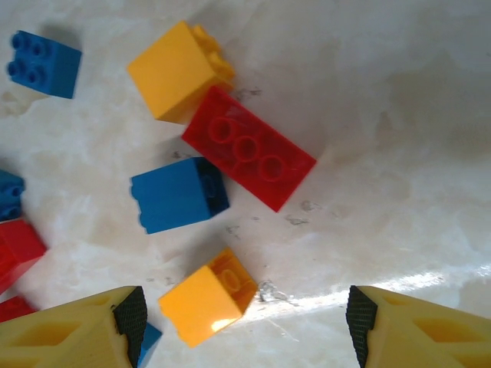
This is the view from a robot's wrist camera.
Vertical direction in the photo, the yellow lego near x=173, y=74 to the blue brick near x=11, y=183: down.
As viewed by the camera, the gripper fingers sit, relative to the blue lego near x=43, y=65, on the right.
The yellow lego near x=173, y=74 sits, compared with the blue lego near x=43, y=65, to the right in the photo.
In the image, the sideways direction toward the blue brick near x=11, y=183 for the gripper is left.
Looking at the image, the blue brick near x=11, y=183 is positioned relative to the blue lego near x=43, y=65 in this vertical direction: down.
